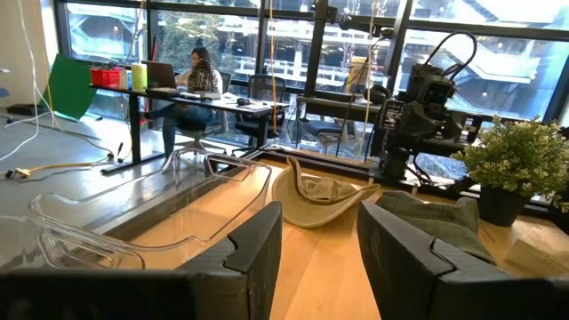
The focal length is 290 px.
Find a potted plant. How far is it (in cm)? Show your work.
Position in the image: (516, 164)
Endpoints: (490, 129), (534, 194)
Size in the image = √((534 - 490)² + (194 - 129)²) = 78 px
Real size ≈ 14.2 cm
Depth = focal length · real size / size in the image = 290 · 14.2 / 78 = 52.8 cm
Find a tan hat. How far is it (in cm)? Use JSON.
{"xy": [324, 191], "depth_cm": 62.6}
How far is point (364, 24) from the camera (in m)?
1.299
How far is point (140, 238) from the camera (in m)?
0.407
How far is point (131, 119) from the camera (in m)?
2.739
